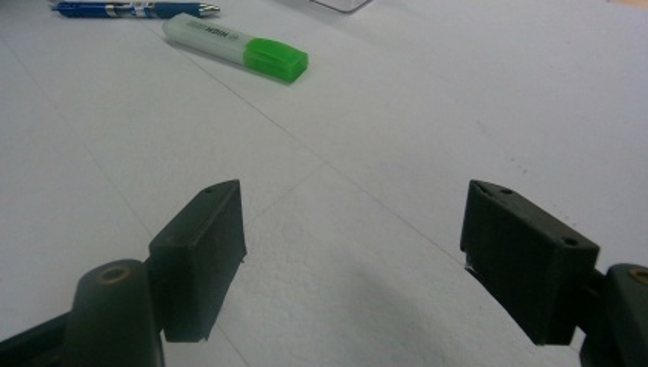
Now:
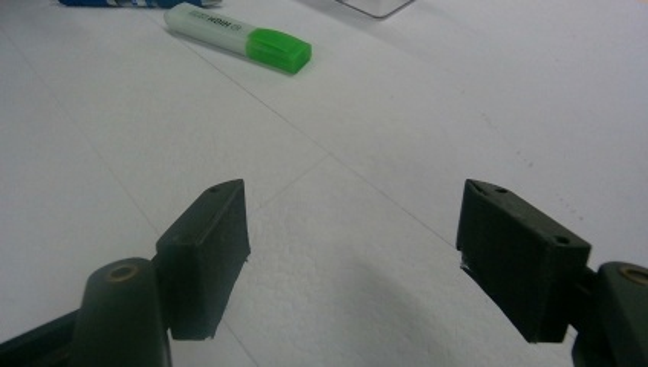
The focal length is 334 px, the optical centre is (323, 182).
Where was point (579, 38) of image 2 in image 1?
[573, 45]
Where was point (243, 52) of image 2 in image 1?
[241, 62]
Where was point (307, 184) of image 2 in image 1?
[304, 192]
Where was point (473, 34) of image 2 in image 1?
[467, 41]
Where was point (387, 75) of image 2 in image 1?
[383, 83]
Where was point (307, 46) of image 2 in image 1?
[304, 55]
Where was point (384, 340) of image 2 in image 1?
[379, 347]
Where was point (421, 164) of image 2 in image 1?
[416, 172]
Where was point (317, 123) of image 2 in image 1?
[313, 131]
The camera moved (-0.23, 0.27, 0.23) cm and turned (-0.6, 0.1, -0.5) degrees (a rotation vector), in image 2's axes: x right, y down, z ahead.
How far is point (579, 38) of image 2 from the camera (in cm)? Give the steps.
Same point in image 1: (573, 45)
Lens distortion: small
With the camera's turn undone = (573, 45) rotated by (0.6, -0.1, 0.5) degrees = (574, 43)
Shift in x = 574 − 579 = -5 px, too small to triangulate
Depth by eye ≈ 24.5 cm
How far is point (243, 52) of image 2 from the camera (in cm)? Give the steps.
Same point in image 1: (241, 62)
Lens distortion: small
With the camera's turn undone = (241, 62) rotated by (0.6, -0.1, 0.5) degrees = (241, 57)
Shift in y = 57 − 52 = 5 px, too small to triangulate
Depth by eye ≈ 23.2 cm
